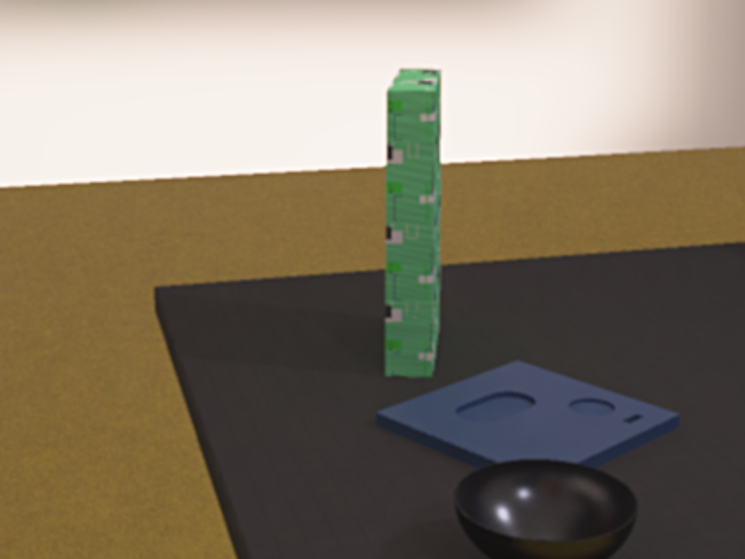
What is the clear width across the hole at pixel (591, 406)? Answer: Approx. 37 millimetres.
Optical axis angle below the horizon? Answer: Approx. 17°.
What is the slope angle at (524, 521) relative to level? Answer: Approx. 39°.
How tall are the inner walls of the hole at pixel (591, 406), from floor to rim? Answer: Approx. 3 millimetres.
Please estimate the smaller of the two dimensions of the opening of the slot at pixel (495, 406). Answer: Approx. 41 millimetres.
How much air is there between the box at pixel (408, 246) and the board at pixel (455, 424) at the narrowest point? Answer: Approx. 42 millimetres.
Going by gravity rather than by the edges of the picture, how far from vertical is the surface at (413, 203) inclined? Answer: Approx. 0°.
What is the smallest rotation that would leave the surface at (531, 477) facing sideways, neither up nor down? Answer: Approx. 20°.
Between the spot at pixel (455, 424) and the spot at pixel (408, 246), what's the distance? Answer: Approx. 171 millimetres.
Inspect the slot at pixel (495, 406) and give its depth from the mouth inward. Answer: Approx. 5 millimetres.
